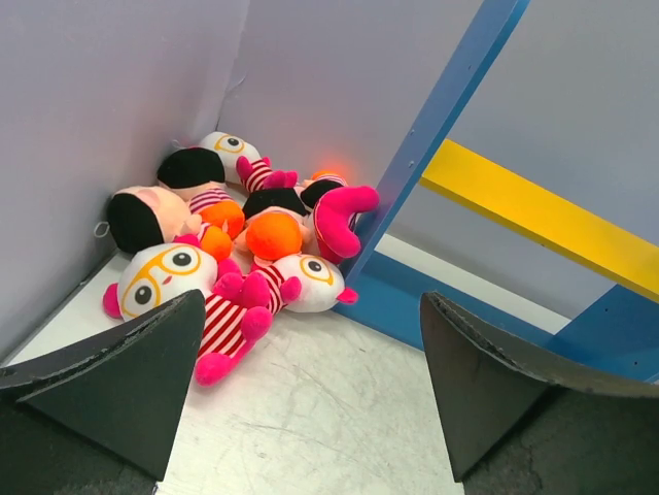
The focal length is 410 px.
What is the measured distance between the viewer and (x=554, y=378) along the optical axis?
0.072m

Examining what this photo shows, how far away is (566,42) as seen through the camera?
0.675m

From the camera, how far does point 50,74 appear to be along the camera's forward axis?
1.096ft

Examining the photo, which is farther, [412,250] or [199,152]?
[412,250]

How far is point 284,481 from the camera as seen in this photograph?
0.443 metres

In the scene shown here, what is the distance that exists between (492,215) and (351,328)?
279 mm

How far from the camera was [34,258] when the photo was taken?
427 millimetres

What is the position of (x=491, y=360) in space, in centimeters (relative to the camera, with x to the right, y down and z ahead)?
(3.5, 2.3, 8.6)

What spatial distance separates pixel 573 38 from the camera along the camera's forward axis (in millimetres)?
669

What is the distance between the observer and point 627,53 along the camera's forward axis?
67.0 cm

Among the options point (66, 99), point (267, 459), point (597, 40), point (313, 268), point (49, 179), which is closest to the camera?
point (66, 99)

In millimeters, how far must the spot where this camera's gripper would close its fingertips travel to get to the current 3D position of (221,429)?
376

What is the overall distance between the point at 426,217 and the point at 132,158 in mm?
616

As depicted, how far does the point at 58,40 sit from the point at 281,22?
495mm

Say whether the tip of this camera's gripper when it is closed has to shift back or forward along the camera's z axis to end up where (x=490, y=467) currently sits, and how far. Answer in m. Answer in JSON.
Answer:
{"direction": "back", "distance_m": 0.062}

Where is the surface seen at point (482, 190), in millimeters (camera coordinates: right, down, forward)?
(213, -85, 555)

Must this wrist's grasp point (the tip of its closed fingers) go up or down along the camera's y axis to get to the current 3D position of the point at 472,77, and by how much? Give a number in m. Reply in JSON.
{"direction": "up", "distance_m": 0.203}

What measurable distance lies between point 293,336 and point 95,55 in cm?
41.5

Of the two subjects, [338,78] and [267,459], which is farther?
[338,78]

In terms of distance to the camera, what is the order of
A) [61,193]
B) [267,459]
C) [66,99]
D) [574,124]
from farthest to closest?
1. [574,124]
2. [267,459]
3. [61,193]
4. [66,99]

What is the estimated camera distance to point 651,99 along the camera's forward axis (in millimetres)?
703

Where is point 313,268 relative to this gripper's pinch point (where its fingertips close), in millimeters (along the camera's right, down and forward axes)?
(-15, 7, 434)

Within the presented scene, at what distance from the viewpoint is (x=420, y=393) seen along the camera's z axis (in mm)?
612

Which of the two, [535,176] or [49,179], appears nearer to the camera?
[49,179]

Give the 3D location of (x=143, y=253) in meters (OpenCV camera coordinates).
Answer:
(-0.226, 0.001, 0.495)

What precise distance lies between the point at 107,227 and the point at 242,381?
10.95 inches

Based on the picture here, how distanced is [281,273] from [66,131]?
0.302 metres
